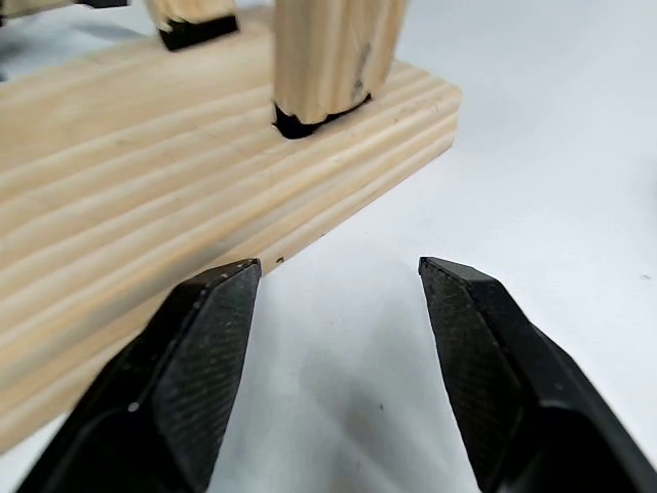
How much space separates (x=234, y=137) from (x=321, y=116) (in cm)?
3.6

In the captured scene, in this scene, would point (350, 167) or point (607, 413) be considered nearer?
point (607, 413)

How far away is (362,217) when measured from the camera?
0.433ft

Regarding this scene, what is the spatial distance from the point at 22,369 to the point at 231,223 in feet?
0.22

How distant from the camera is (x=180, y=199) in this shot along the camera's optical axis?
10.6 centimetres

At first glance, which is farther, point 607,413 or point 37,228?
point 37,228

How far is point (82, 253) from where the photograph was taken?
0.09m

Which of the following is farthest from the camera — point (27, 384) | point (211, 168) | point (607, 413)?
point (211, 168)

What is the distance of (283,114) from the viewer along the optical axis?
119 mm

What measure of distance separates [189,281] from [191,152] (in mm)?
67

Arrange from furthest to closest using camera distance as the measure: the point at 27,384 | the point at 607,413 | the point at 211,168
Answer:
1. the point at 211,168
2. the point at 27,384
3. the point at 607,413

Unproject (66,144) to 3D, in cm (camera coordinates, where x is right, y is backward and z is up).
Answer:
(-10.4, -12.0, 4.3)

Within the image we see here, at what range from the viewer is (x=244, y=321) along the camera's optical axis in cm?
9.0

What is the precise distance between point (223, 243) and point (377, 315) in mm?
57

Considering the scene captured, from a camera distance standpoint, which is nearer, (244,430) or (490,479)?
(490,479)

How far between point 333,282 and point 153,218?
63mm

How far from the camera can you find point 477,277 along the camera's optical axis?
0.07 m

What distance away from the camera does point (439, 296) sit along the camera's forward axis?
0.293ft

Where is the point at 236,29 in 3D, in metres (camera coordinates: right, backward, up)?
(-0.058, -0.182, 0.132)

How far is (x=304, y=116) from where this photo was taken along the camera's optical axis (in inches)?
4.50

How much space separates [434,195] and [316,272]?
6.3 cm

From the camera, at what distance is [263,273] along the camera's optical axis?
0.348ft

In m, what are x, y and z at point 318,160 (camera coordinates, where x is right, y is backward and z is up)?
(-0.006, -0.119, 0.036)
